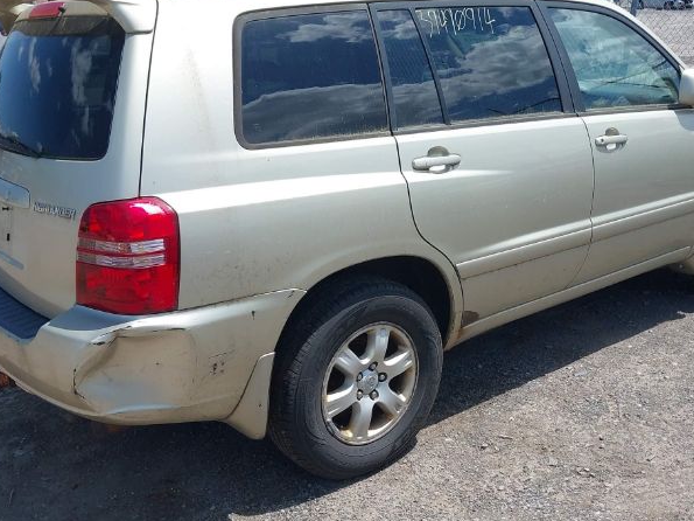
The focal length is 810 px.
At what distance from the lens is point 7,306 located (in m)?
3.16

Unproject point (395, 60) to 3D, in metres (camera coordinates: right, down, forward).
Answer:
(0.20, -0.83, 3.37)

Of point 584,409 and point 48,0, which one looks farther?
point 584,409

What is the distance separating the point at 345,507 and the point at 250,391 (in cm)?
64

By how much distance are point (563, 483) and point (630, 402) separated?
0.81 metres

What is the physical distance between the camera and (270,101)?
2.97 meters

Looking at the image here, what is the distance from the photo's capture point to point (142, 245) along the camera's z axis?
104 inches

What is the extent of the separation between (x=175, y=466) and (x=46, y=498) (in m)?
0.52

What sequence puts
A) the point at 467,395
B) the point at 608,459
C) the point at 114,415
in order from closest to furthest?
the point at 114,415 < the point at 608,459 < the point at 467,395

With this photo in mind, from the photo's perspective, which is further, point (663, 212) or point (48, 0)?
point (663, 212)

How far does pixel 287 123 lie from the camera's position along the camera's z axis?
9.86 feet

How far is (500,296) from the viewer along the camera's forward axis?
3.76 meters

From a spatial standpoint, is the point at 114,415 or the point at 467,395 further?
the point at 467,395

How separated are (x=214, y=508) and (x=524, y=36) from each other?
8.39 feet

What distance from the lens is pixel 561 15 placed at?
4.08m

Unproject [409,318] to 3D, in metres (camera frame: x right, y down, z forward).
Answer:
(0.26, 0.24, 3.34)

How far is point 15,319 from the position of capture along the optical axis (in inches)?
120

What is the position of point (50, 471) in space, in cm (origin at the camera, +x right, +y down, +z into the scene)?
(-127, 90, 352)

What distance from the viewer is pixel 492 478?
11.0ft

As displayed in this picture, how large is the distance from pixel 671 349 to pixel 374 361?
205 centimetres

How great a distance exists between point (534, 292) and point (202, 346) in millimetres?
1810

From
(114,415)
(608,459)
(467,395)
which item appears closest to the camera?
(114,415)

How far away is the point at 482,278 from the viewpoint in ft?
11.8
